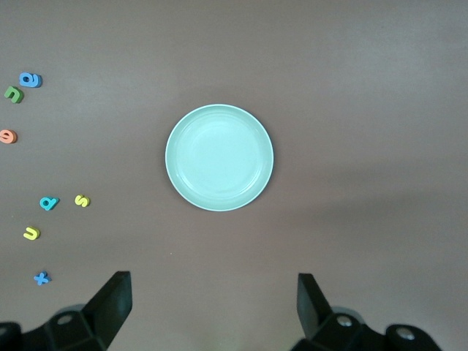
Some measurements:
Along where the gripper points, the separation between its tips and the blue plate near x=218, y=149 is 0.384 m.
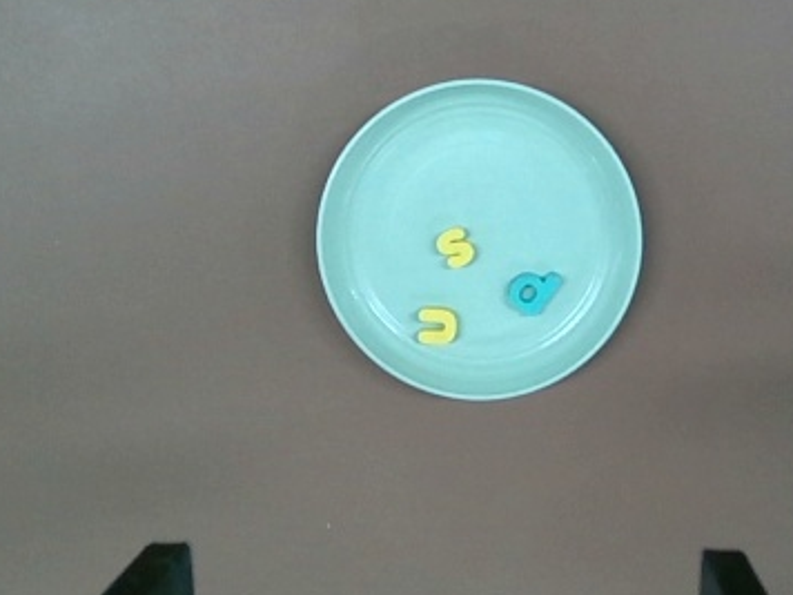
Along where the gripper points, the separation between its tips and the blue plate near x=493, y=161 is 0.386 m.
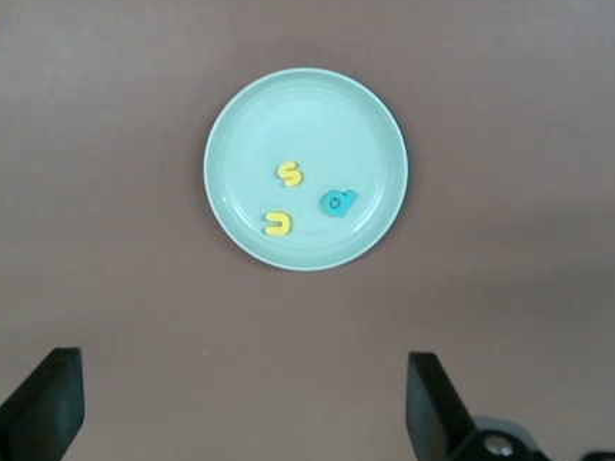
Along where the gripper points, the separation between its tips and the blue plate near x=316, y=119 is 0.399 m.
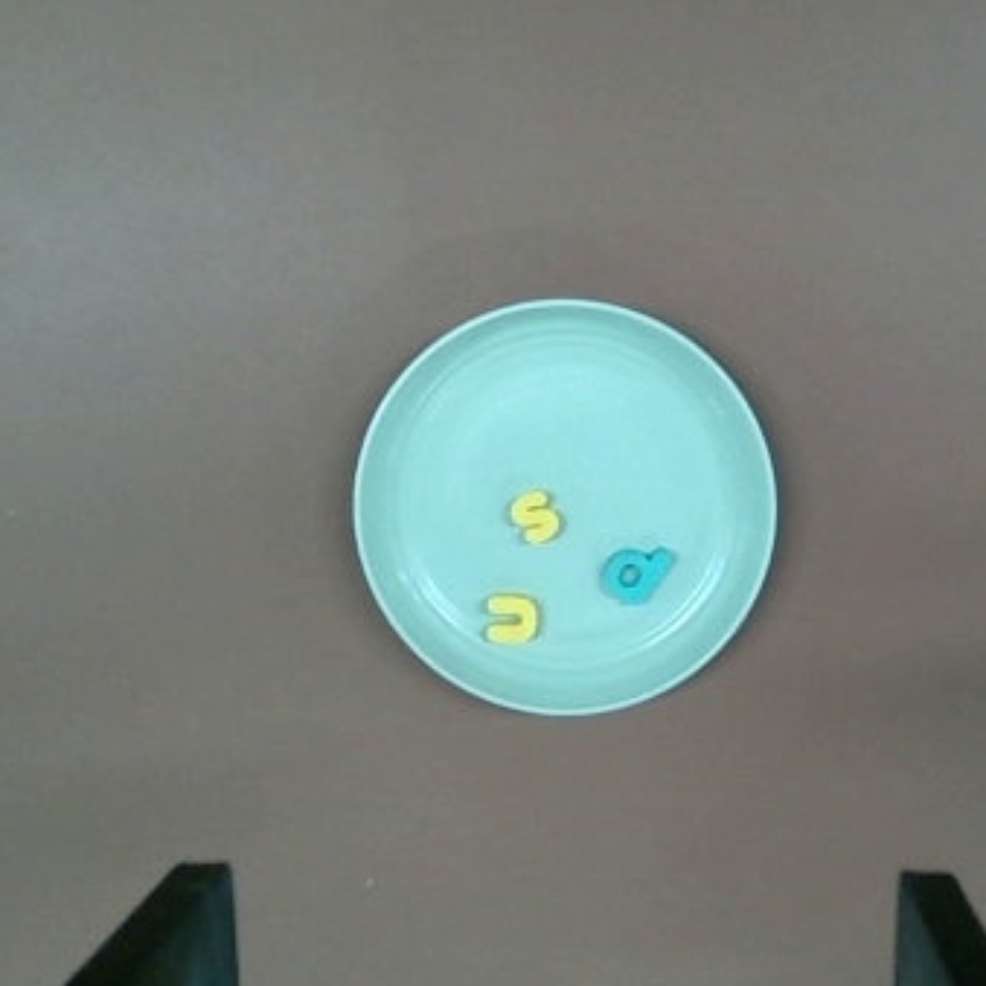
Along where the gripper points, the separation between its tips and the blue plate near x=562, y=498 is 0.390 m.
